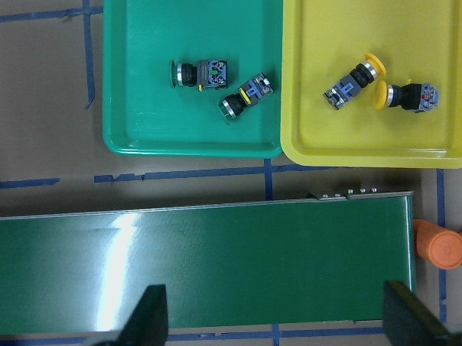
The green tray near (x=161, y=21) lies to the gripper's left.
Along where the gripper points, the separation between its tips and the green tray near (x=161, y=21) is 36 centimetres.
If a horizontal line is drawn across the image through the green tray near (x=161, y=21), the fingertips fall below it.
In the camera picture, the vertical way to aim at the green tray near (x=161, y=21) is up.
